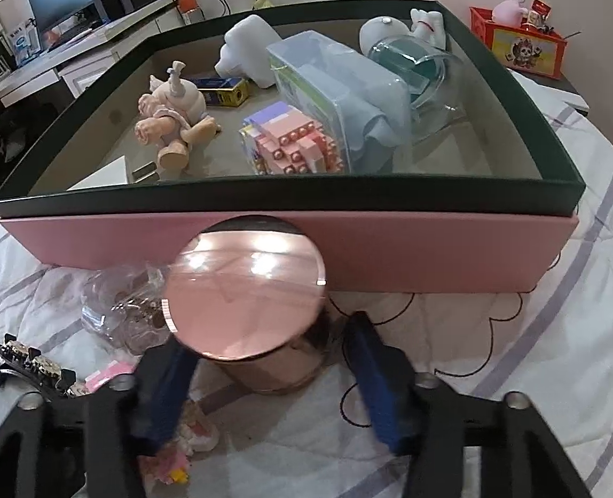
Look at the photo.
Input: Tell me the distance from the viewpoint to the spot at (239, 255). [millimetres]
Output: I'd estimate 92 mm.
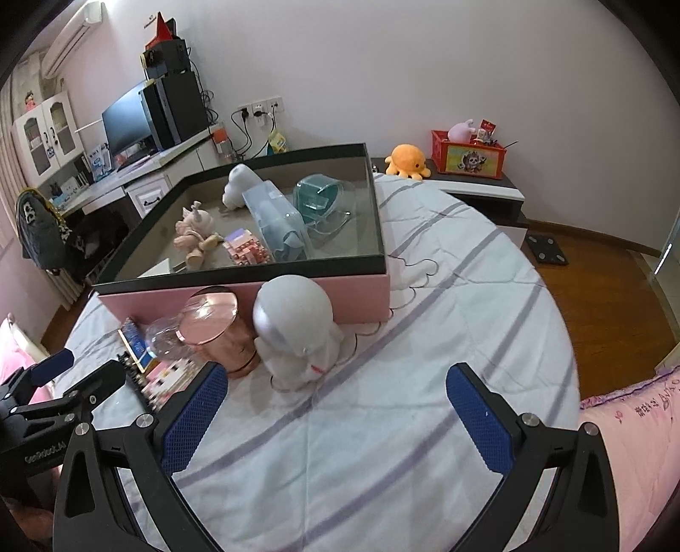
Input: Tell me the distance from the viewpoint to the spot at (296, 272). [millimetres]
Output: I'd estimate 154 mm.
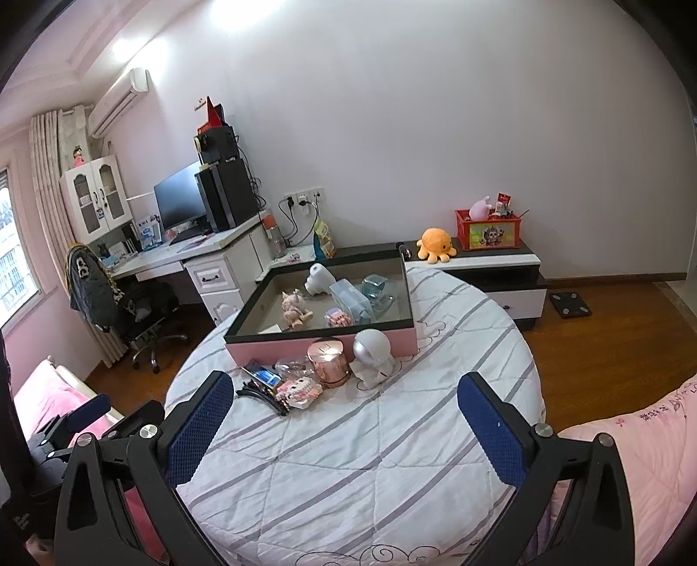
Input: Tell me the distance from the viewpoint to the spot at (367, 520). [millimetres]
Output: I'd estimate 173 mm.
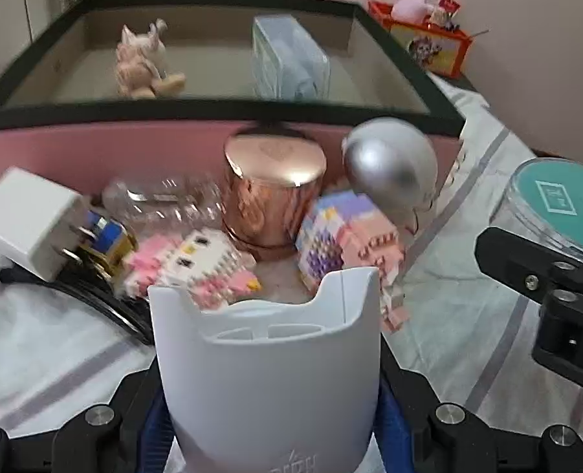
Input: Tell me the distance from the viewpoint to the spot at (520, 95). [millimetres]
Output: I'd estimate 1470 mm.
